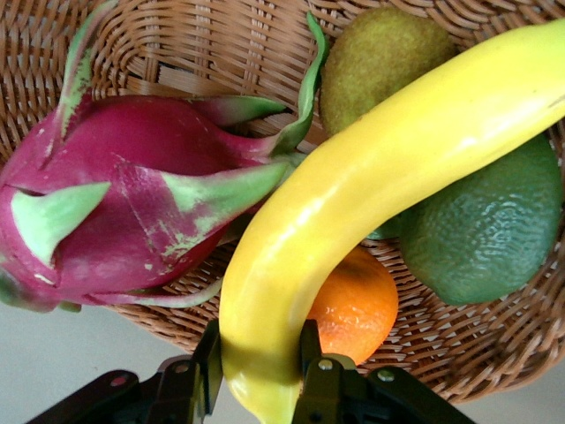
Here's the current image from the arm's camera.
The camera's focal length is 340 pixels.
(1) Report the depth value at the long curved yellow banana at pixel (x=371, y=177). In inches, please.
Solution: 4.5 in
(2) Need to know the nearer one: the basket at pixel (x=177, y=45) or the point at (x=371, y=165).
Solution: the point at (x=371, y=165)
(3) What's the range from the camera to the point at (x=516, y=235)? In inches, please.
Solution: 5.1 in
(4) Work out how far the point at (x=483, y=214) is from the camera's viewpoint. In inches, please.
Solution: 5.1 in
